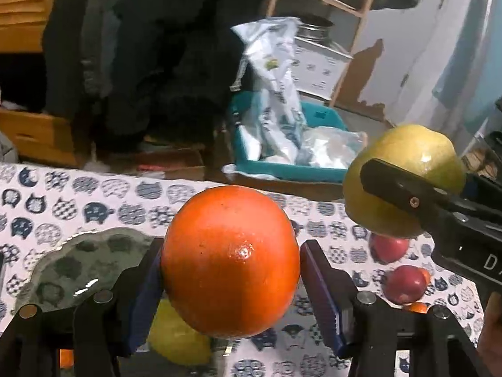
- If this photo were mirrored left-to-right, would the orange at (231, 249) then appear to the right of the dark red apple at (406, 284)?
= yes
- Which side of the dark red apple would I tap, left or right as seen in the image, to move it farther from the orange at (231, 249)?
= left
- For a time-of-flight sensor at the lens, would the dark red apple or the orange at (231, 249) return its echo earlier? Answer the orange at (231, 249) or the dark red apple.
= the orange
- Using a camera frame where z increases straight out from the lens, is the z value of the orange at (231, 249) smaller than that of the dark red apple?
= yes
